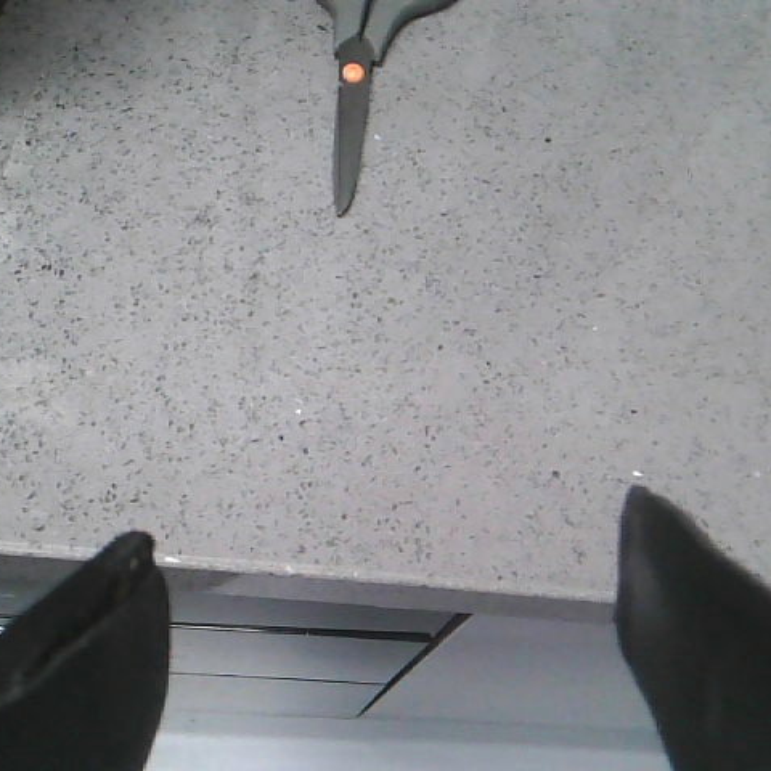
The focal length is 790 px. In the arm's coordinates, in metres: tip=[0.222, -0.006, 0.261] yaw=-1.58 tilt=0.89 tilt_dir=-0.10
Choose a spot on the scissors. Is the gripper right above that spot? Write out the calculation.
Scissors: at (357, 39)
Going straight down, the gripper lands at: (349, 718)
Error right in the image ≈ 0.001 m
Error up in the image ≈ 0.302 m
Image right, in the arm's axes = (cos(yaw), sin(yaw)) = (cos(-1.58), sin(-1.58)) = (-0.009, -1.000)
Image up, in the arm's axes = (-sin(yaw), cos(yaw)) = (1.000, -0.009)
Move = error right · image right + error up · image up = 0.001 · (-0.009, -1.000) + 0.302 · (1.000, -0.009) = (0.302, -0.004) m
New position = tip + move = (0.222, -0.006) + (0.302, -0.004) = (0.524, -0.010) m
Distance to move = √(0.302² + (-0.004)²) = 0.302 m
Lined up (within 0.02 m)? 0.302 ≥ 0.02, so no
